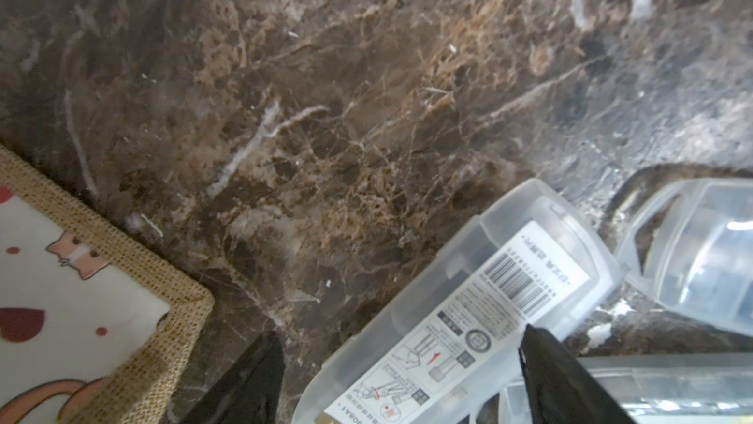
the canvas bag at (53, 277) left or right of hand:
Left.
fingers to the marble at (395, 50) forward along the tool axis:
0.051 metres.
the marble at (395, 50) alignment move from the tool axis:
Left by 0.003 metres, up by 0.071 metres.
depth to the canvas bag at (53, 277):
0.126 metres.
